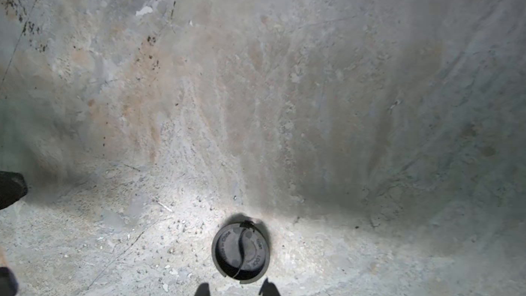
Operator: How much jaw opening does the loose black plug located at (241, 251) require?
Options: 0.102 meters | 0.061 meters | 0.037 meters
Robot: 0.037 meters
